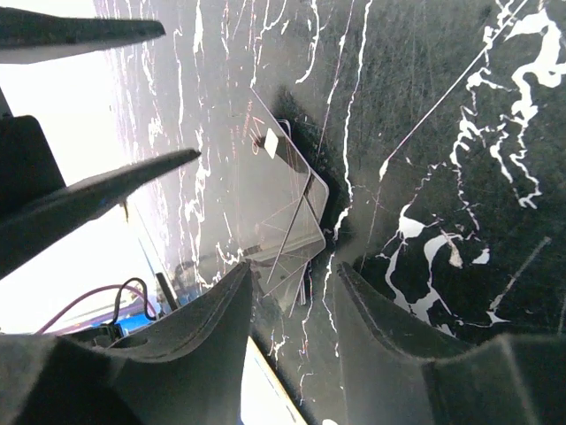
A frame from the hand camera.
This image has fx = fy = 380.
- please estimate depth for the spot at [100, 142]
- 0.64m
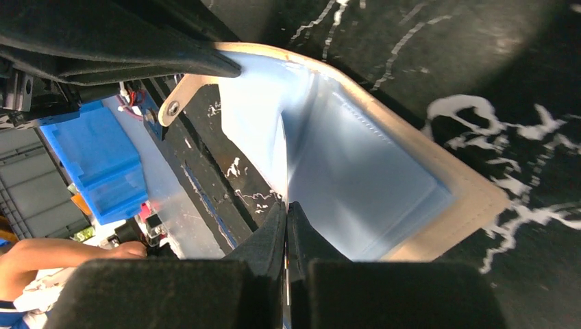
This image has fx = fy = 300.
- please estimate depth for the spot at [286, 90]
- 0.15m
